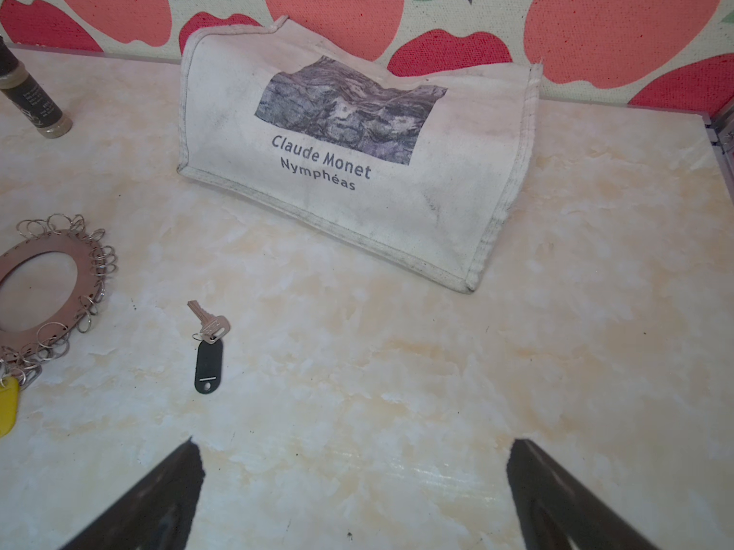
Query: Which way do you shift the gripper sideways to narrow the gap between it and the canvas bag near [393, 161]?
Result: right
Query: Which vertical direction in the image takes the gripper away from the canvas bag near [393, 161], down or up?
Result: down
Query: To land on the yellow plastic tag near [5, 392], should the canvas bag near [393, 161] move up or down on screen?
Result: down
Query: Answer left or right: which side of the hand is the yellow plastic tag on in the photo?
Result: left
